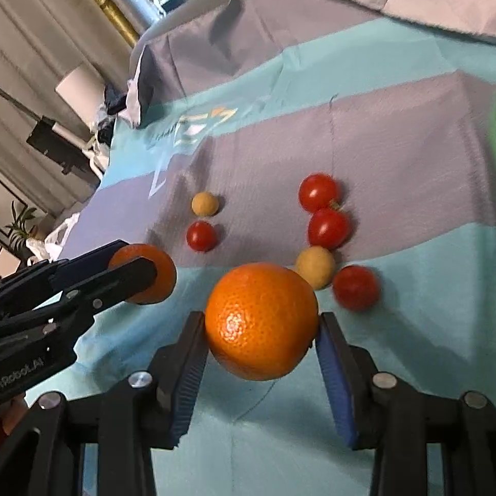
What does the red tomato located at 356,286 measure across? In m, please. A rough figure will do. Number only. 0.03
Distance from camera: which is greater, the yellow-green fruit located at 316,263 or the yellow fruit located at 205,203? yellow fruit
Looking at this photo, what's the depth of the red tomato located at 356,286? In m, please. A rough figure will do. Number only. 0.17
